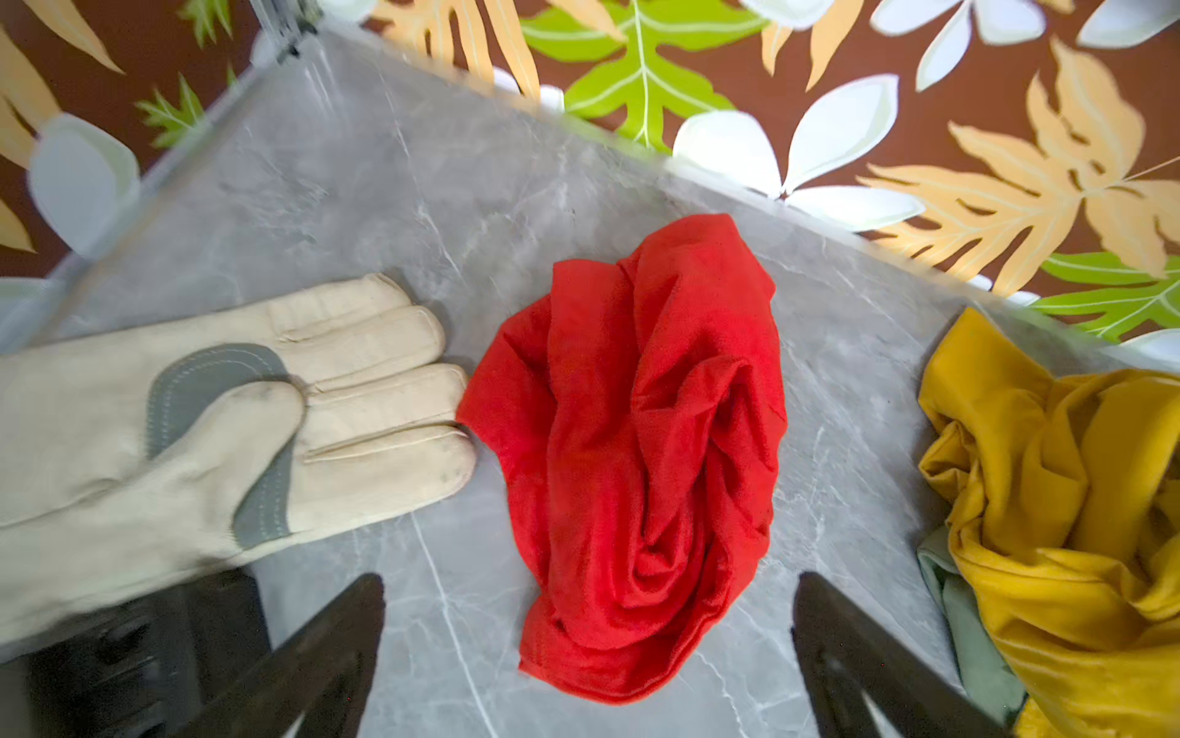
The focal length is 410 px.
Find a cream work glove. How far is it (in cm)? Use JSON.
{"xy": [203, 441], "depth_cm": 20.7}
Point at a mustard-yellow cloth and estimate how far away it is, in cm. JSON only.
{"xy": [1051, 465], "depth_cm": 25.9}
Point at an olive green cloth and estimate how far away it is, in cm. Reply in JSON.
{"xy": [993, 687], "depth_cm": 25.0}
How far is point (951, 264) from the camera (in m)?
0.41
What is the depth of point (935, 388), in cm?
32.0
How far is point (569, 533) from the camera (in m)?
0.19
